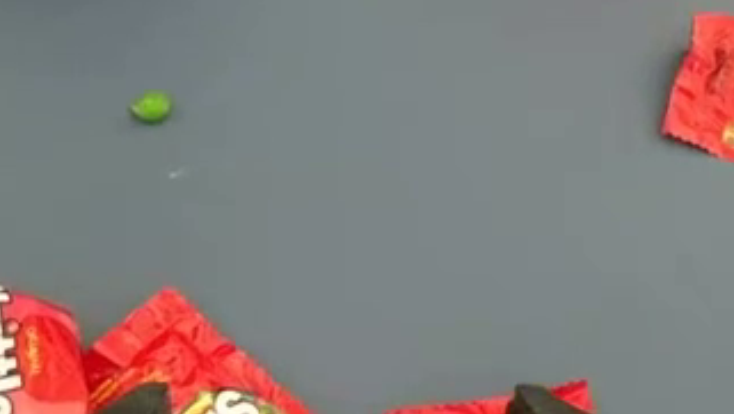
Along the camera's viewing axis, the surface at (545, 346) is 25.2 cm out.
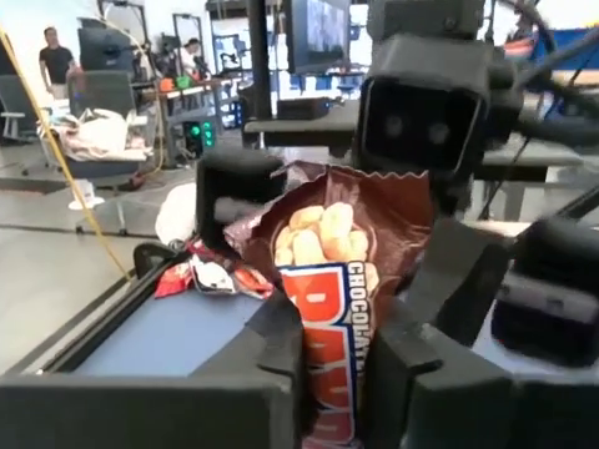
Along the camera's viewing axis, the surface at (106, 203) is 347.5 cm out.
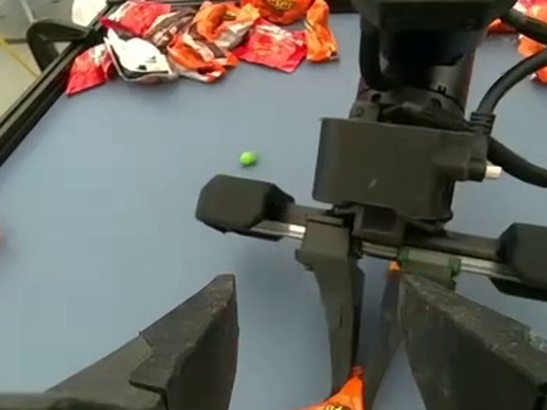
Along the camera's viewing axis, the surface at (239, 238) is 31.5 cm out.
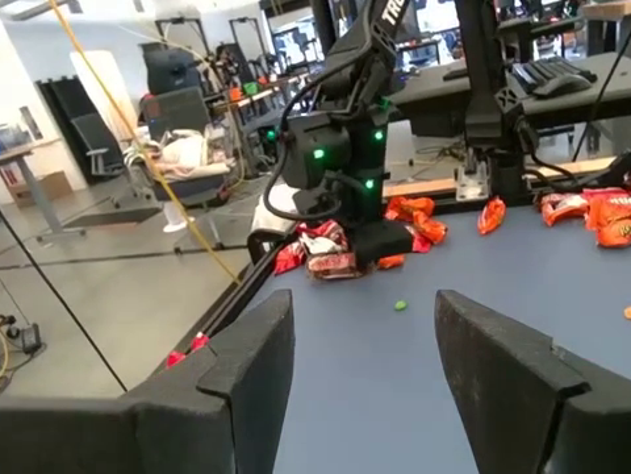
Along the camera's viewing axis, the surface at (69, 364) is 230.3 cm out.
